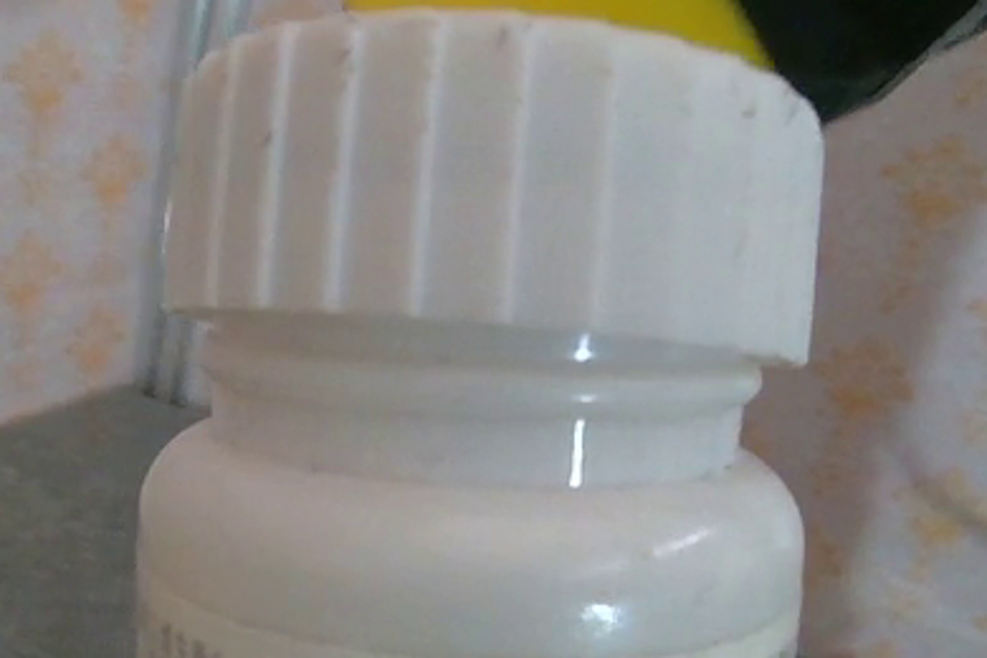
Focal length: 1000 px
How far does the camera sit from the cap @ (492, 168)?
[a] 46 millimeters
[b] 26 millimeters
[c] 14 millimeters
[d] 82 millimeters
[a] 46 millimeters
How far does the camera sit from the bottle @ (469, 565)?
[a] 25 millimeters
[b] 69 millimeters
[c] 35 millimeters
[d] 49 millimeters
[d] 49 millimeters
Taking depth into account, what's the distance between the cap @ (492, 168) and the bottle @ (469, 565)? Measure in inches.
0.8 inches
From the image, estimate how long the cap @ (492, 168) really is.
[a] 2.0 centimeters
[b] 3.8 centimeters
[b] 3.8 centimeters
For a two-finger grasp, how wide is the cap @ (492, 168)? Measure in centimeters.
1.5 centimeters
